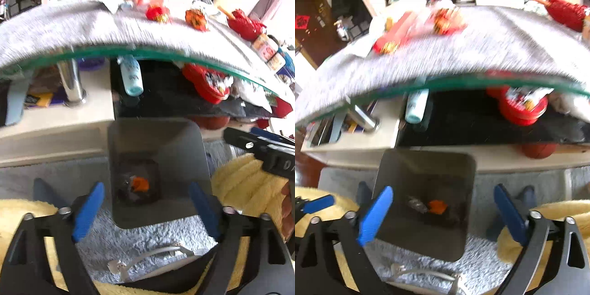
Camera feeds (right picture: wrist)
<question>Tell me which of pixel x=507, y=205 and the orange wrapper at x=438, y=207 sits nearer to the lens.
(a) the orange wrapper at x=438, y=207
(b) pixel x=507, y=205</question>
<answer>(b)</answer>
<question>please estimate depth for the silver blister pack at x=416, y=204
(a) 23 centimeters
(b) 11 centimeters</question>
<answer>(a)</answer>
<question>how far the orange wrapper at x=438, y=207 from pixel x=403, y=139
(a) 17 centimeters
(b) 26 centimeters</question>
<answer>(a)</answer>
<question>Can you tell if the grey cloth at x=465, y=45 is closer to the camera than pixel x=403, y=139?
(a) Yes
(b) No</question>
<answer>(a)</answer>
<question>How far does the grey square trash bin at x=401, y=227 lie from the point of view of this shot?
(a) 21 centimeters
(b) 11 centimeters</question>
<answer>(a)</answer>
